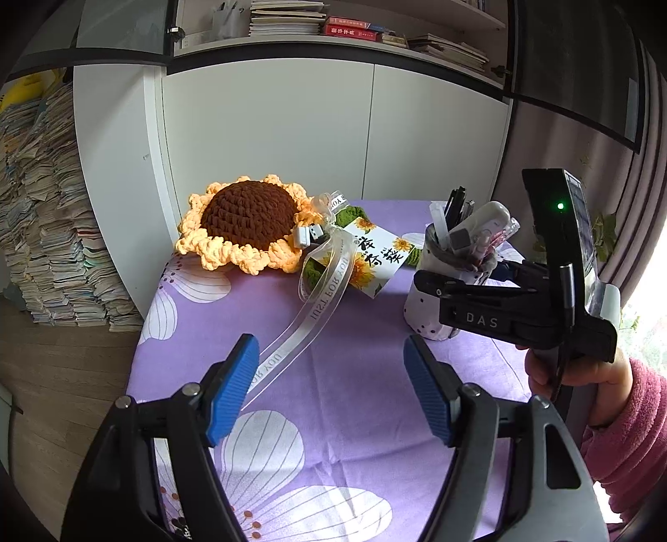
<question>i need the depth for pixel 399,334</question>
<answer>24.2 centimetres.</answer>
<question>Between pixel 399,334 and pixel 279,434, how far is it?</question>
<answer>14.6 centimetres.</answer>
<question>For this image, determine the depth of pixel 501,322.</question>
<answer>12.2 centimetres.</answer>
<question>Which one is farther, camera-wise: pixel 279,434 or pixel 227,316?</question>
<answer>Pixel 227,316.</answer>
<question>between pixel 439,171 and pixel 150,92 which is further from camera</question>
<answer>Pixel 439,171.</answer>
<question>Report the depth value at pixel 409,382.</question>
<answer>20.0 centimetres.</answer>
